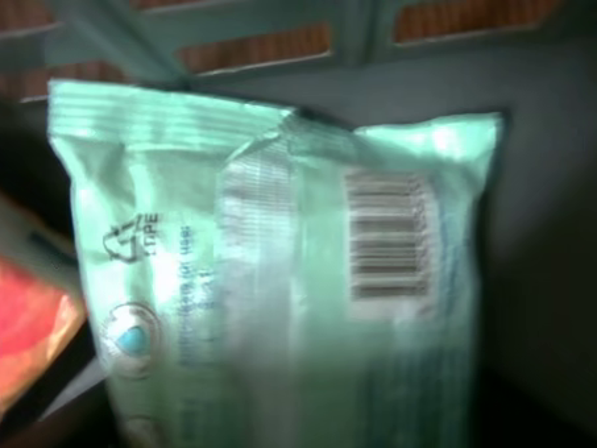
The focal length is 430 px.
Width-wise, the barcode comes in at 1.5 cm.
The maximum extent of the barcode is roughly 2.2 cm.
From the lens, the barcode is about 7.2 cm away.
